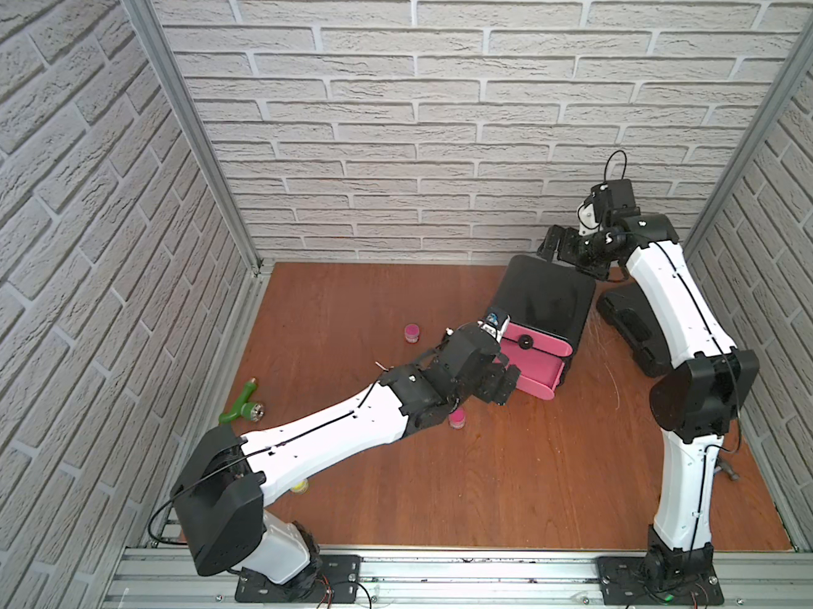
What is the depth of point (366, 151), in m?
1.016
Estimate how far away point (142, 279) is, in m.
0.806
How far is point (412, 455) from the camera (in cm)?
90.0
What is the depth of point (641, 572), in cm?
74.9
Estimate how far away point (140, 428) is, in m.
0.815
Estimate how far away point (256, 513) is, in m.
0.419
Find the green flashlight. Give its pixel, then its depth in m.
(243, 408), 0.924 m
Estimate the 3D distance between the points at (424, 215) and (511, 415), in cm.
54.3
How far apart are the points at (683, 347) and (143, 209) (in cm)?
91.1
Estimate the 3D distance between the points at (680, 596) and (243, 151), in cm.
118.9
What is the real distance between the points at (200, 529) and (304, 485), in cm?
41.1
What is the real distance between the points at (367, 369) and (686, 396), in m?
0.672
